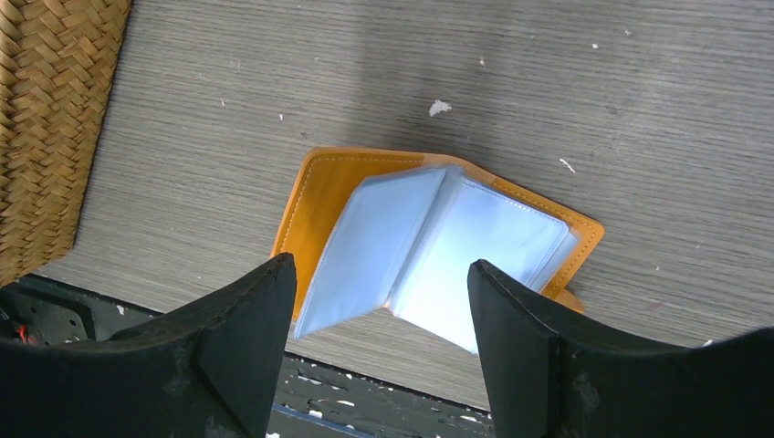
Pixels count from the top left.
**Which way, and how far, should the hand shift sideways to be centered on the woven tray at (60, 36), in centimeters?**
left by 14.4 centimeters

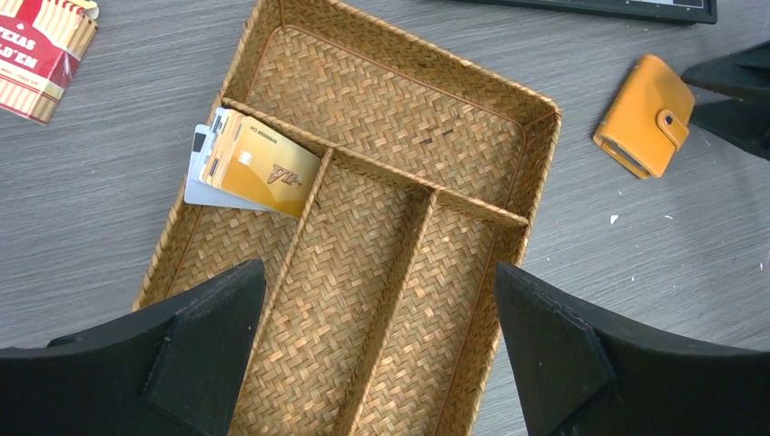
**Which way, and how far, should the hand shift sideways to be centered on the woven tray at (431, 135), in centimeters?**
right by 4.7 centimeters

